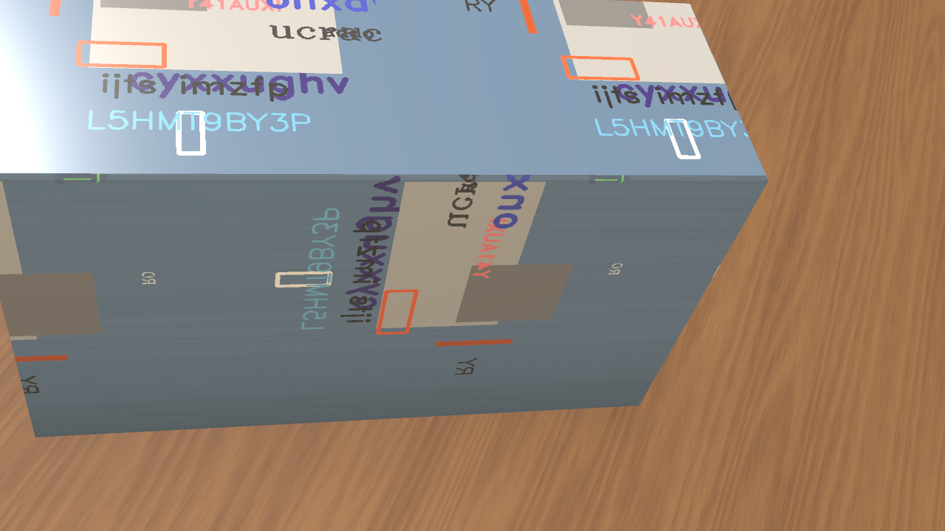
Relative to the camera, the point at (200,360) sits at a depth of 0.255 m.
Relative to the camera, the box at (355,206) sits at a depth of 0.221 m.
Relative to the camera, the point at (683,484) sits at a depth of 0.297 m.
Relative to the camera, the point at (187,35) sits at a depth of 0.231 m.
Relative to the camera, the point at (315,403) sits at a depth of 0.279 m.
